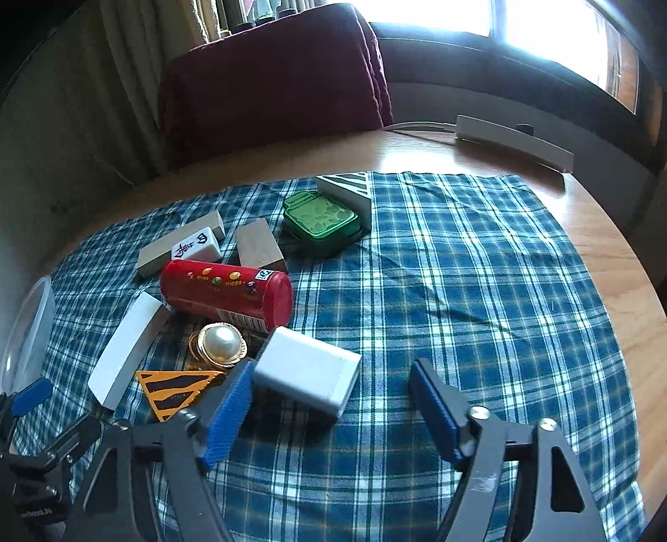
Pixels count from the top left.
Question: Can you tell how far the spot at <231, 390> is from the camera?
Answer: 86 mm

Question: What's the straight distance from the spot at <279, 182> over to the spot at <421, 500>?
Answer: 291 mm

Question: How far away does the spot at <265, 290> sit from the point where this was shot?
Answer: 125 mm

